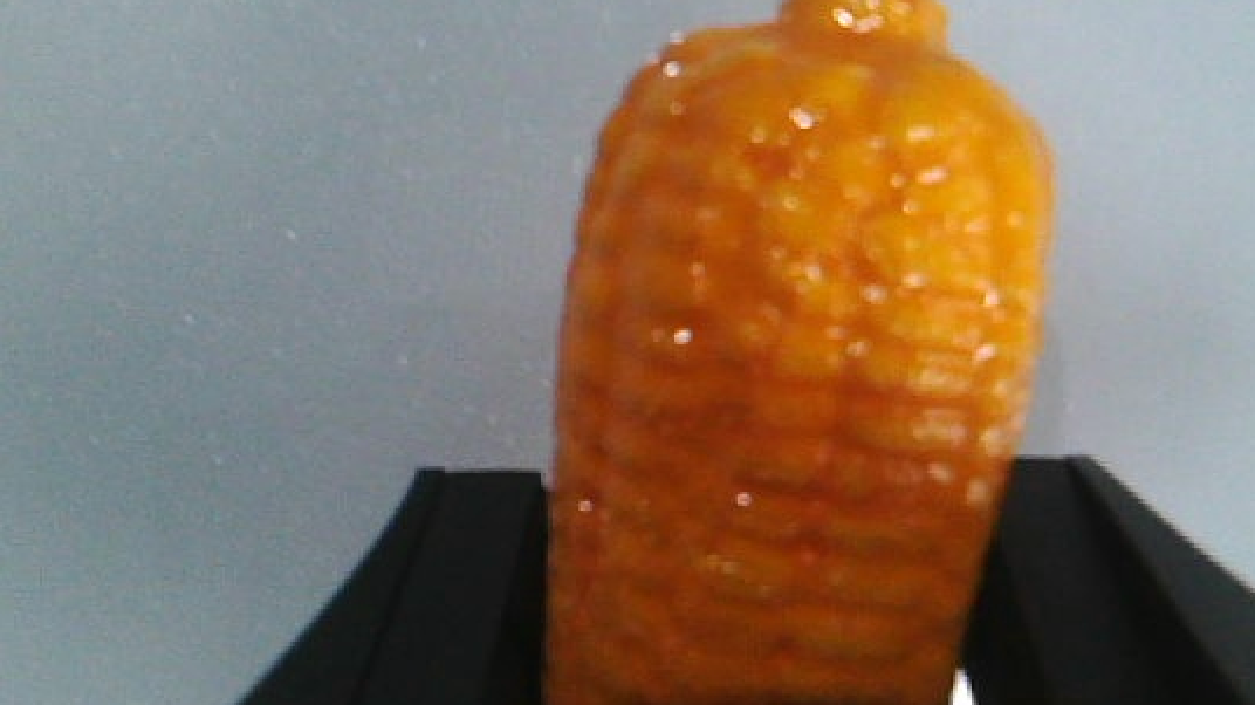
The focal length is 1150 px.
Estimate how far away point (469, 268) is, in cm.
14.3
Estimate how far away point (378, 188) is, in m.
0.142
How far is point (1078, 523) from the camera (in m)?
0.102
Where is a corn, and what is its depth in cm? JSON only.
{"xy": [804, 312], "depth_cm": 8.5}
